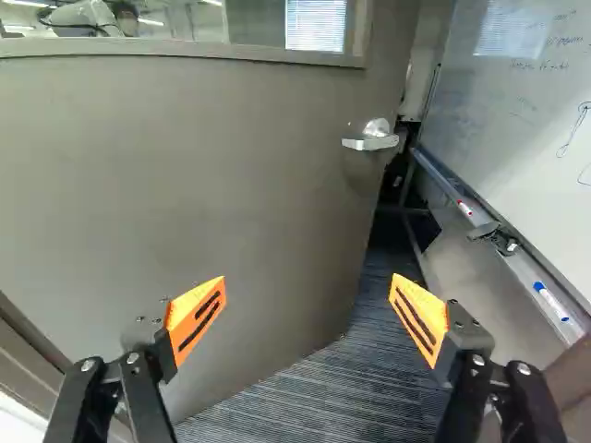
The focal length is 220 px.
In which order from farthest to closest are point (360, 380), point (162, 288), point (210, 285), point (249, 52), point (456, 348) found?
point (360, 380) → point (162, 288) → point (249, 52) → point (210, 285) → point (456, 348)

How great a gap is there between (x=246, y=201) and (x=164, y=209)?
17.1 cm

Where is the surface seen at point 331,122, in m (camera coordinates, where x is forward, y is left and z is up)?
(0.540, -0.070, 0.265)

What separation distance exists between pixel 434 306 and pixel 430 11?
11.531ft

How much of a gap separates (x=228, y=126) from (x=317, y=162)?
0.23 metres

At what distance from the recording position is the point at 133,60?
1.077 ft

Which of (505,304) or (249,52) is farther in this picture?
(505,304)

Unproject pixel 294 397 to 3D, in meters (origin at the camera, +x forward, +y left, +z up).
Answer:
(0.943, 0.040, -0.716)

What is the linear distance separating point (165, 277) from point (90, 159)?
29.1 centimetres

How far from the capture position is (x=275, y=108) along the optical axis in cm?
46.3

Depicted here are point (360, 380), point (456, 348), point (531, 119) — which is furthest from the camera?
point (360, 380)

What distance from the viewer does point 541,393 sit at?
88mm

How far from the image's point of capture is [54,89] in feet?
0.99

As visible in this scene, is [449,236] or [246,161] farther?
[449,236]

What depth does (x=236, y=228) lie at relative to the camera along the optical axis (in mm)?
564

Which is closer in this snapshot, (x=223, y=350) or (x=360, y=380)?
(x=223, y=350)

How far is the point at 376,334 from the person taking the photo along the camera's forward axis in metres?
1.19

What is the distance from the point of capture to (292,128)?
1.650ft

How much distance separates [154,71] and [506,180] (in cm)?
112.6

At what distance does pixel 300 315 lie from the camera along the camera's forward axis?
2.927 feet

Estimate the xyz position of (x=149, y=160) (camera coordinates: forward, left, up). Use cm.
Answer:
(40.4, 28.3, 13.0)

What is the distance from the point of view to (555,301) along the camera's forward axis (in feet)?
1.85

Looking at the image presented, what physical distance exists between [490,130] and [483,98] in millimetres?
197
